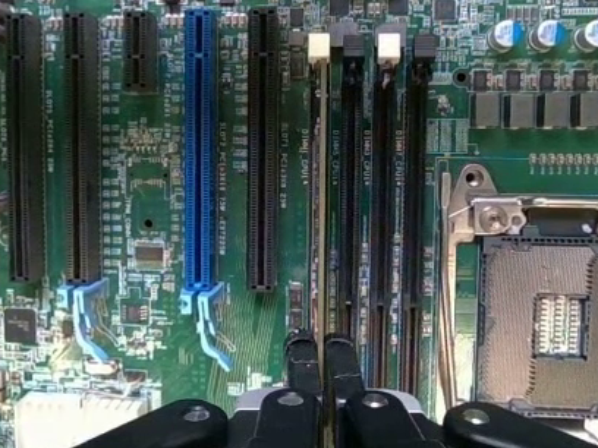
> From the camera, how far is the open processor socket at (560, 322)? Use a full sentence.
Judging by eye, the open processor socket at (560, 322) is 7.5 inches from the camera.
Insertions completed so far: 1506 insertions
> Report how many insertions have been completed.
1506 insertions have been completed so far.
> Range to the spot at (44, 215)? Use a full sentence.
The distance between the lens and the spot at (44, 215) is 7.7 inches.
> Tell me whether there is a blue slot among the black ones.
Yes, one of the long slots is blue.
> What's the distance from my viewpoint to the point at (321, 205)? Use a full sentence.
Judging by eye, the point at (321, 205) is 7.4 inches from the camera.
> How far back from the lens is the green motherboard at (150, 220)? Use a full sentence.
The distance from the camera to the green motherboard at (150, 220) comes out to 7.7 inches.
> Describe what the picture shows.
A black two-fingered gripper reaches over a green circuit board that has long black slots, a blue slot, and a square metal-framed socket on the right.
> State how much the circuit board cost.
I can't tell what the board cost from a photo.
